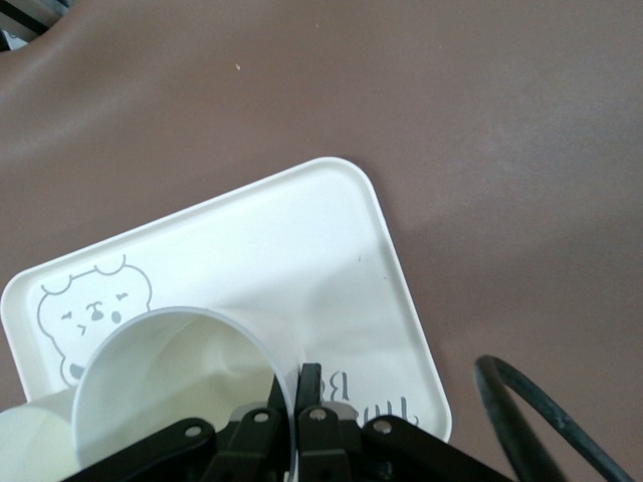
What is the true 3D distance from the tray at pixel column 332, row 251 to the cup at pixel column 176, row 387 in millimeters? 137 mm.
Give me the range from the camera to the cup at pixel column 176, row 387. [millimeters] 181 mm.
Which of the tray at pixel column 332, row 251 or point column 297, row 396 is the shorter distance from the camera? Point column 297, row 396.
Please report the distance between the lens and point column 362, row 320. [millimeters] 277 mm.
the depth at point column 245, row 189 in millimeters? 279 mm.
Give me the depth of point column 363, row 33. [millimeters] 274 mm.
